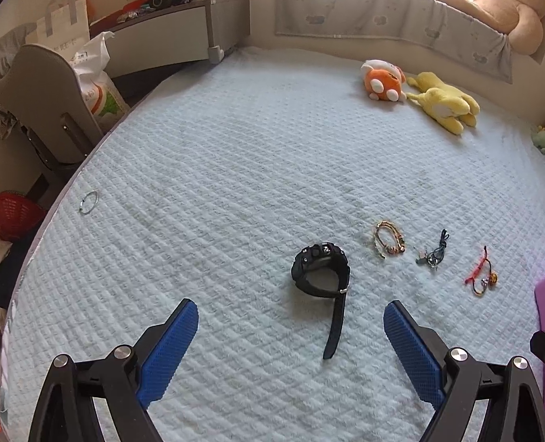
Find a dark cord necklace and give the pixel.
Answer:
(432,250)

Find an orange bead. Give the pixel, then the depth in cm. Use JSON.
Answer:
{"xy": [493, 278], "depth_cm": 27.2}

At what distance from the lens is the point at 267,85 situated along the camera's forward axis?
62.3 cm

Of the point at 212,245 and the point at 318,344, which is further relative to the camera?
the point at 212,245

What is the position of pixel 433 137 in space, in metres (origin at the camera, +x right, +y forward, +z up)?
(0.399, 0.502, 0.218)

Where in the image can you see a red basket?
(12, 214)

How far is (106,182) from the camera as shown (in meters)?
0.405

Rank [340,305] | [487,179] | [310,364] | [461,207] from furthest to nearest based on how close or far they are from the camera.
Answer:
[487,179]
[461,207]
[340,305]
[310,364]

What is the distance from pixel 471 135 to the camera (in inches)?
21.19

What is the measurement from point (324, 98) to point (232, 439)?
2.304ft

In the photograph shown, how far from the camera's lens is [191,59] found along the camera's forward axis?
0.622m

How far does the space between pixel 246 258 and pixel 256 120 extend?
12.74 inches

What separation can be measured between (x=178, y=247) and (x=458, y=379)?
0.335 metres

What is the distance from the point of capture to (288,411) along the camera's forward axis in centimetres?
20.4

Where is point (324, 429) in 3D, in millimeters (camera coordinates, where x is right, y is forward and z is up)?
(50, 188, -219)

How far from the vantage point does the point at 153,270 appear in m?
0.305

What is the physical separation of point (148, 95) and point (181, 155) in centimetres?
39.9

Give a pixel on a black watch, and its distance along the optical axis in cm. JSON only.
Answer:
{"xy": [320, 272], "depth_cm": 30.3}

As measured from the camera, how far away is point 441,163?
441 mm

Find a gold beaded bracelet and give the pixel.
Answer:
(389,239)

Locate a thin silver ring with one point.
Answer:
(89, 202)

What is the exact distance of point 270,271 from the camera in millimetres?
305

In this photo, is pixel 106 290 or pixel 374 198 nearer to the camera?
pixel 106 290
